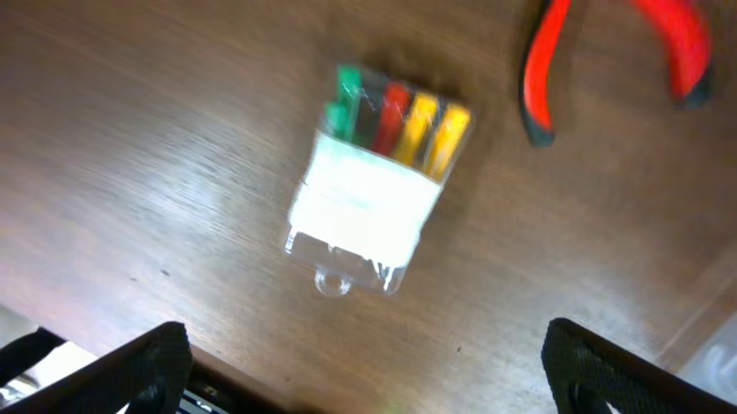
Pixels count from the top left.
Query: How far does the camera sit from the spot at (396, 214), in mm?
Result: 185
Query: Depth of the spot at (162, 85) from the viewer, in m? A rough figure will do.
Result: 0.23
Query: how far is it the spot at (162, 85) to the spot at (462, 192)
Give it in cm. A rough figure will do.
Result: 19
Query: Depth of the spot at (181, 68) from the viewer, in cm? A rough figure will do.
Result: 22
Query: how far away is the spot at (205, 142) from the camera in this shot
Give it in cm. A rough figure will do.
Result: 23
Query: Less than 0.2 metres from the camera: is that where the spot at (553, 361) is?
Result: Yes
